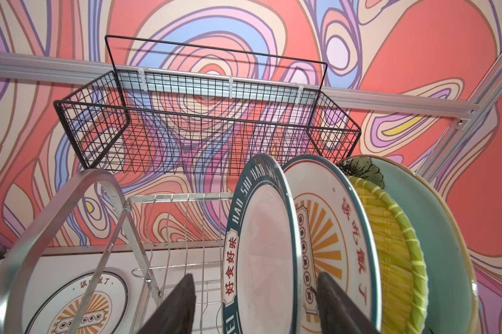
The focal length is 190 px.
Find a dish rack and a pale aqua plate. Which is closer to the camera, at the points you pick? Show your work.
Dish rack: pixel (174, 105), depth ≈ 40.5 cm
Pale aqua plate: pixel (452, 318), depth ≈ 12.9 cm
Comparison: 12.9 < 40.5
Closer: pale aqua plate
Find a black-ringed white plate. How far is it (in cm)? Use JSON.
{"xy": [338, 247], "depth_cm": 16.3}
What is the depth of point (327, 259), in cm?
17.4
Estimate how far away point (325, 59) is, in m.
0.40
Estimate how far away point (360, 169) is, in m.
0.22
